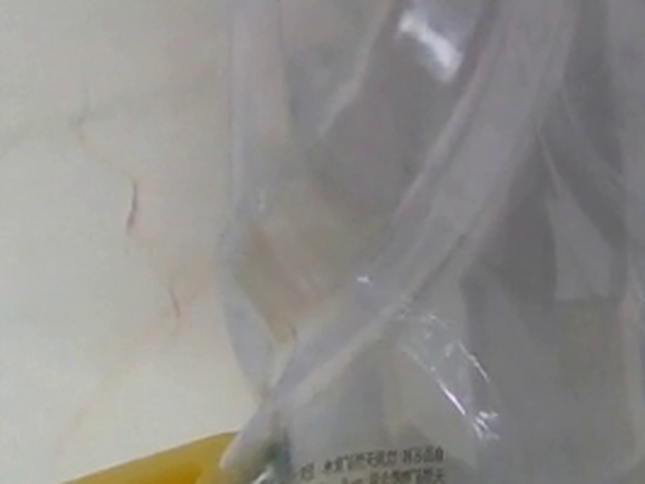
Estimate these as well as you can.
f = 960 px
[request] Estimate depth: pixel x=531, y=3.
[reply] 0.102 meters
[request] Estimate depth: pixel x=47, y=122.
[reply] 0.127 meters
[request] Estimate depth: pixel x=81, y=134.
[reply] 0.126 meters
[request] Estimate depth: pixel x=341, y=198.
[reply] 0.115 meters
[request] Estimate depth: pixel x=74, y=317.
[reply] 0.129 meters
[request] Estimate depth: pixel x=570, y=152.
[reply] 0.099 meters
